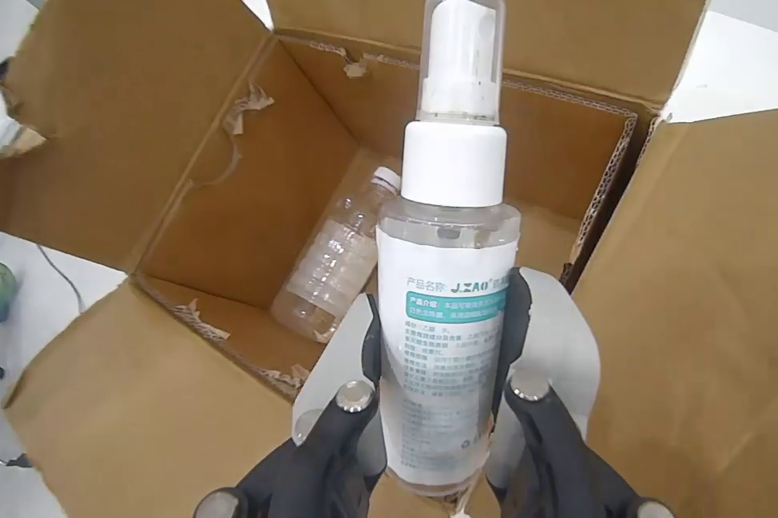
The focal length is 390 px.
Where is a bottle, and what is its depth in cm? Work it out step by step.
Position in the image: (448, 237)
Edge pixels: (377, 230), (516, 249)
Apparent size = √((516 - 377)² + (249 - 230)²) = 140 px
Physical size ≈ 3.6 cm
Distance from the camera = focal length · physical size / apparent size = 390 · 3.6 / 140 = 10.0 cm
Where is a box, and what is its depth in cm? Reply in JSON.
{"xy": [750, 269], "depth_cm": 14.6}
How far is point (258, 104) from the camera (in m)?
0.32
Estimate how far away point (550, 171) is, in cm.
29.2
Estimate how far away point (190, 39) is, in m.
0.27
